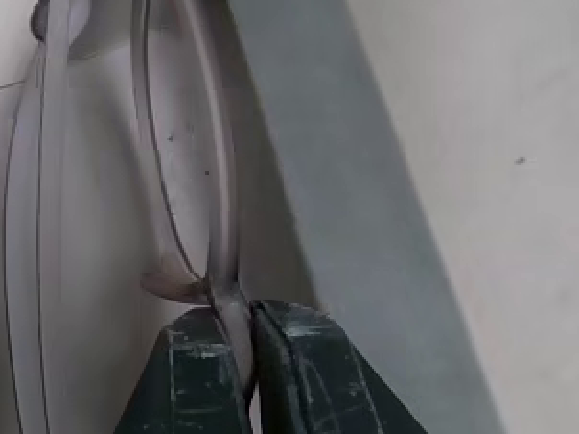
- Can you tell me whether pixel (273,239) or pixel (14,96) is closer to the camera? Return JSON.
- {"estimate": "pixel (273,239)"}
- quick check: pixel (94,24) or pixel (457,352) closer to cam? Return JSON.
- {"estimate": "pixel (457,352)"}
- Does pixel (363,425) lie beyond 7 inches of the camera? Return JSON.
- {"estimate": false}
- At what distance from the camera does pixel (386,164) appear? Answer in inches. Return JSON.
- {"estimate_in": 5.0}
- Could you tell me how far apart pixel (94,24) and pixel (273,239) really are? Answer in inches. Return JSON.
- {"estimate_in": 2.3}
